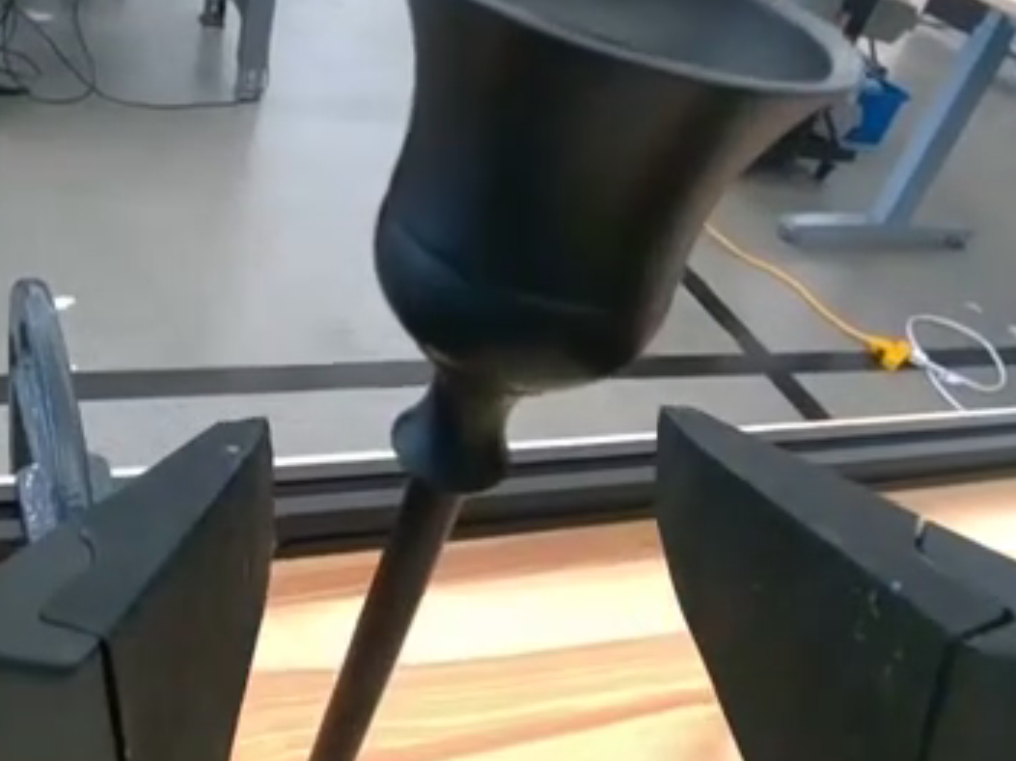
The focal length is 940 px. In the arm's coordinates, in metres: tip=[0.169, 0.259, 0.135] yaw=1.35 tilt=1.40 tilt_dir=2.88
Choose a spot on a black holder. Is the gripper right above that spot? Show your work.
Black holder: at (568, 198)
Spot straight below the gripper: (473, 456)
Gap right in the image ≈ -0.008 m, ignoring height (the point only appears right of the landing spot because of the viewpoint)
Gap up in the image ≈ -0.027 m, ignoring height (the point only appears above the landing spot because of the viewpoint)
Image right, in the arm's axes = (cos(yaw), sin(yaw)) = (cos(1.35), sin(1.35)) = (0.219, 0.976)
Image up, in the arm's axes = (-sin(yaw), cos(yaw)) = (-0.976, 0.219)
Move = gap right × image right + gap up × image up = -0.008 × (0.219, 0.976) + (-0.027) × (-0.976, 0.219) = (0.025, -0.014) m
Goal = tip + move = (0.169, 0.259) + (0.025, -0.014) = (0.194, 0.245) m
Distance to move = √(0.025² + (-0.014)²) = 0.029 m
Lined up (within 0.02 m)? 0.029 ≥ 0.02, so no
